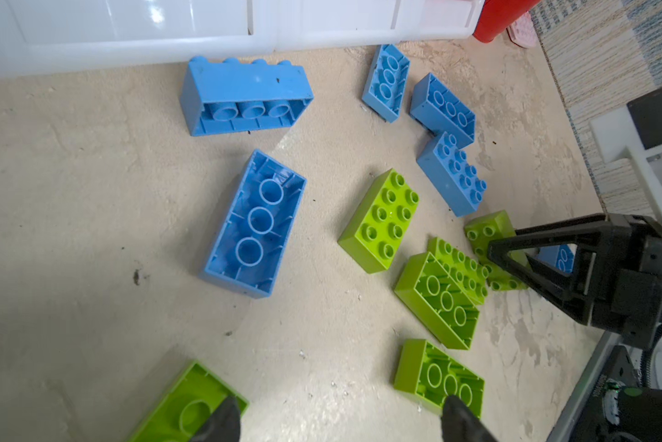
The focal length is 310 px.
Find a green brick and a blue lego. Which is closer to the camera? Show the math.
Green brick: pixel (371, 237), depth ≈ 19.2 cm
Blue lego: pixel (237, 97), depth ≈ 15.0 cm
Depths: 15.0 < 19.2
Closer to the camera: blue lego
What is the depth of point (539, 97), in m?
0.462
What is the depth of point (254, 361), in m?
0.157
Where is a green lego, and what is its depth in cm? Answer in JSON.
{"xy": [432, 376], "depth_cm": 20.0}
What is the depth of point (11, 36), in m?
0.103
